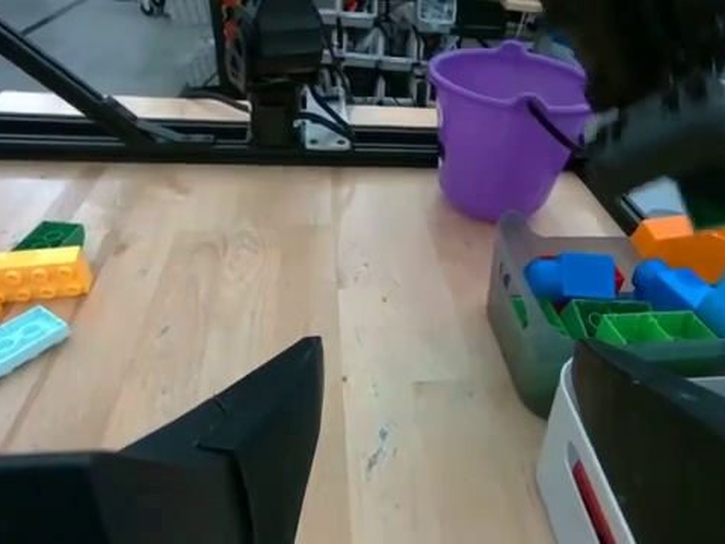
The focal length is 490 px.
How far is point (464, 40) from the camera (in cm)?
211.8
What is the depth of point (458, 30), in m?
2.04
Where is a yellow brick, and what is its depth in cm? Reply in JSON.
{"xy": [32, 274], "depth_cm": 33.7}
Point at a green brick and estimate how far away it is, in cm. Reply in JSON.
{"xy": [52, 234], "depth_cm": 37.9}
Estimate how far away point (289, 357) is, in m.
0.09
